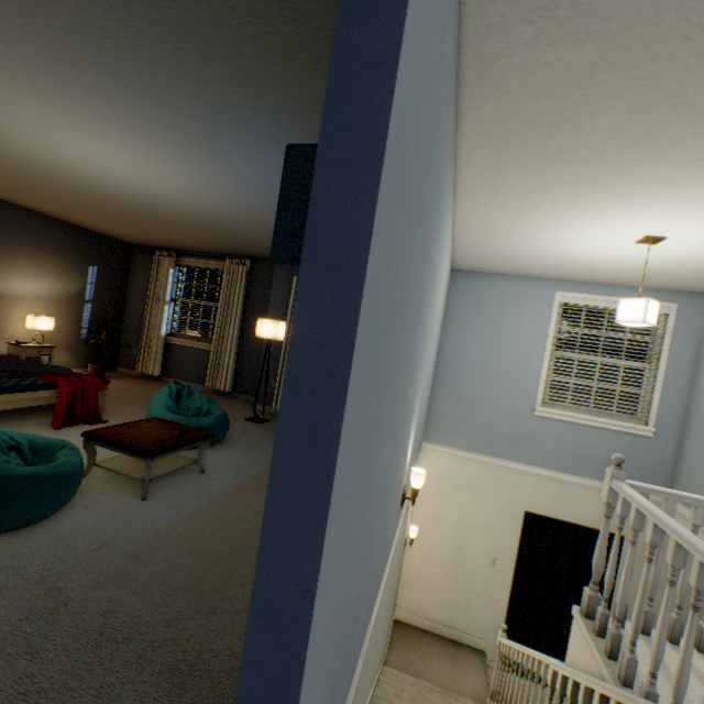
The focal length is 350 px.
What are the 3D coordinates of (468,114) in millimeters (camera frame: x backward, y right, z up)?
(-1686, 556, 1135)

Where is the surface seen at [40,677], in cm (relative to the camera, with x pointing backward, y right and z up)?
(-125, -111, -116)

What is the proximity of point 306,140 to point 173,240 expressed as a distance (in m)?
4.62

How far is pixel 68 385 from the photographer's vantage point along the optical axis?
3.62 meters

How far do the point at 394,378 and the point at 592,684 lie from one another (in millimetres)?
1802

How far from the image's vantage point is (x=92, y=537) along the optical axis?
2027mm

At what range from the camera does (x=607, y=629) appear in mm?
1767

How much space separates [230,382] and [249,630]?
5.78 meters

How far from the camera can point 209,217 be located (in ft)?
13.6

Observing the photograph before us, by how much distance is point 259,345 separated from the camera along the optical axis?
20.2ft

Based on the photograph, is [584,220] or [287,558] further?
[584,220]

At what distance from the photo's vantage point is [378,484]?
1.16 metres

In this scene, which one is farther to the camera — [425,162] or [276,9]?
[276,9]

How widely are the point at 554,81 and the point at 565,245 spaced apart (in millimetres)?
2170

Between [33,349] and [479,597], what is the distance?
7188 millimetres

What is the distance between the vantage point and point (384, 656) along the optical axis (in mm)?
4066

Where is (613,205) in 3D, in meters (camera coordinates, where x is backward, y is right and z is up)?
(-2.34, 1.74, 0.98)

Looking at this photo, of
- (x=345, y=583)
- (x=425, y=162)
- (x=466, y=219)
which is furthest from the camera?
(x=466, y=219)

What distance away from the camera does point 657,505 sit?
13.8 feet

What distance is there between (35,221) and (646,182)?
725 cm

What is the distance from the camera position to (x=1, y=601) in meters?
1.53

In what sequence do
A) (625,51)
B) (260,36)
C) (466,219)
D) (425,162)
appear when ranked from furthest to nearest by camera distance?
(466,219), (260,36), (625,51), (425,162)

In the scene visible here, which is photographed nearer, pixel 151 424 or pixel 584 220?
pixel 584 220
